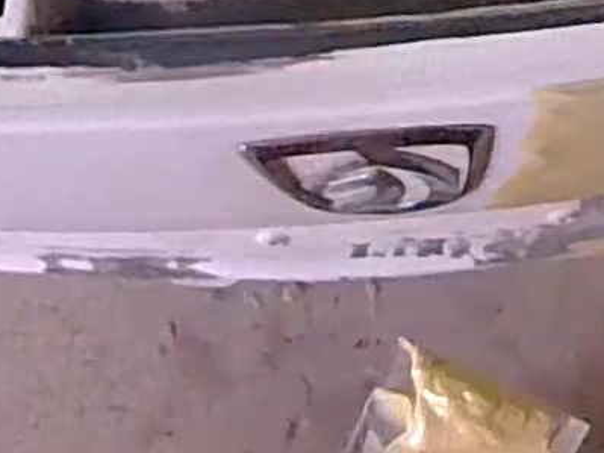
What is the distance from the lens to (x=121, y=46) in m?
0.43

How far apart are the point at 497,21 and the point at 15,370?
4.669ft

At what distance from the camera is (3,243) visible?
2.978ft

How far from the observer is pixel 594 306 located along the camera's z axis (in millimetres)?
1544

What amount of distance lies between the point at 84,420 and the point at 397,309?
1.721ft

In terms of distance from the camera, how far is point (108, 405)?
5.515ft

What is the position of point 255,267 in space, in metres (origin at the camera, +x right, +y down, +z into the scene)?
(-0.038, 0.037, 0.927)

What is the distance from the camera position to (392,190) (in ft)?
1.69

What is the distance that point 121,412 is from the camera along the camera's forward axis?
1678 millimetres

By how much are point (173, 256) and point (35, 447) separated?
90.0 cm

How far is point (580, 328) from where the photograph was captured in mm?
1551

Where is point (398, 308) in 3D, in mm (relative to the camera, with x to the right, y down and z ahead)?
(154, 128, 1606)

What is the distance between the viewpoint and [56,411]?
1688mm

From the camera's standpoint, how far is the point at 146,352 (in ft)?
5.50

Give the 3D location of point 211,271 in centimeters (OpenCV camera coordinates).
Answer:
(-7.6, 4.1, 92.9)
